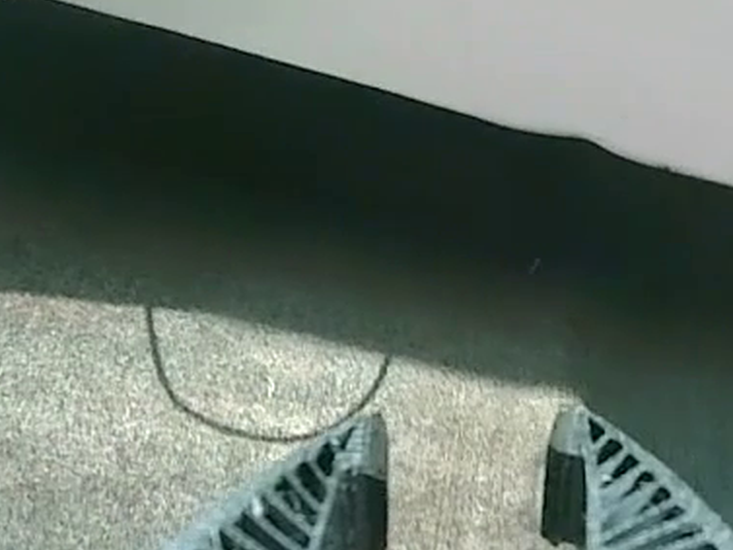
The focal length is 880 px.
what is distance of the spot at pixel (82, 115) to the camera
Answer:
41.4 cm
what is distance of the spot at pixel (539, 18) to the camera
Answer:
36.2 cm
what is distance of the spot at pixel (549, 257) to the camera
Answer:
40.7 cm
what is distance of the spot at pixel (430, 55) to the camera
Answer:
38.9 cm
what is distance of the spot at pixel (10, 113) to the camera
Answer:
41.0 cm
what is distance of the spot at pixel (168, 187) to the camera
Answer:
39.9 cm
